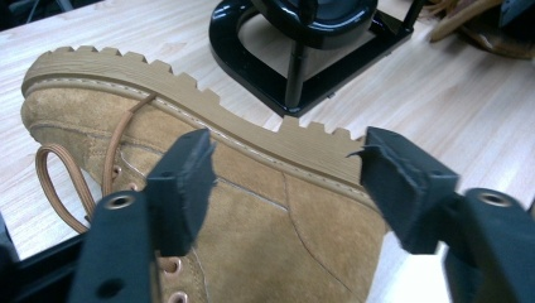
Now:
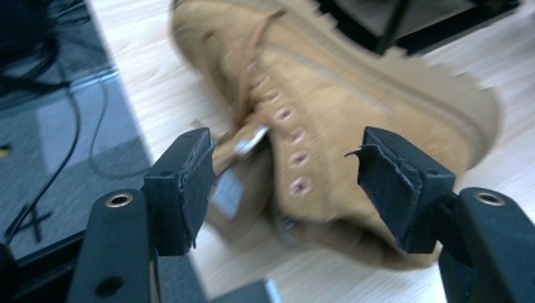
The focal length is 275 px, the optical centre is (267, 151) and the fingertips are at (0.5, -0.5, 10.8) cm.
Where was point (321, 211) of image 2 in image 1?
out of view
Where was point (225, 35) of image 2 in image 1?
[81, 138]
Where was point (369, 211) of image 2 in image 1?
out of view
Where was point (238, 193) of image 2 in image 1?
out of view
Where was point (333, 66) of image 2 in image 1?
[218, 156]
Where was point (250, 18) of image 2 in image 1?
[113, 109]
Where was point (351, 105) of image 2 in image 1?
[241, 207]
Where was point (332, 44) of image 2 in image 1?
[215, 127]
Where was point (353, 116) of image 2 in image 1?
[245, 223]
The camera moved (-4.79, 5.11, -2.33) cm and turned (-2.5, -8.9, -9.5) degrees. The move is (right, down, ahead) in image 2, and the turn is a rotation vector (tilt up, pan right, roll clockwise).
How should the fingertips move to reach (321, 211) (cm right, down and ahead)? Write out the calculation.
Same point in image 1: out of view, so can't triangulate
Depth by eye ~ 14.7 cm
Right of the camera = (x - centre x) * depth / focal length = (321 - 267) * 14.7 / 275 = 2.9 cm
Down from the camera = (y - centre y) * depth / focal length = (211 - 151) * 14.7 / 275 = 3.2 cm
Offset = (right, down, depth) - fingertips = (2.9, 3.2, 14.7) - (0.5, -0.5, 10.8) = (2.4, 3.7, 3.9) cm
Would closing now pinch that exact spot? no
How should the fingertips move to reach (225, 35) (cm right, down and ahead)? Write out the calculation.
Same point in image 1: (81, 138)
Lens distortion: small
Corrected for the turn = (81, 138) rotated by (2.5, 8.9, 9.5) degrees = (142, 103)
Parallax in x = 142 - 225 = -83 px
Pixels from centre = 142 - 267 = -125 px
Depth = (focal length * move right - pixels from centre * move ahead) / parallax = (275 * (-4.79) - (-125) * (-2.33)) / (-83) = (-1317.25 - 291.25) / (-83) = -1608.5 / (-83) = 19.4 cm
Right of the camera = (x - centre x) * depth / focal length = (225 - 267) * 19.4 / 275 = -3.0 cm
Down from the camera = (y - centre y) * depth / focal length = (35 - 151) * 19.4 / 275 = -8.2 cm
Offset = (right, down, depth) - fingertips = (-3.0, -8.2, 19.4) - (0.5, -0.5, 10.8) = (-3.5, -7.7, 8.6) cm
Would closing now pinch that exact spot? no
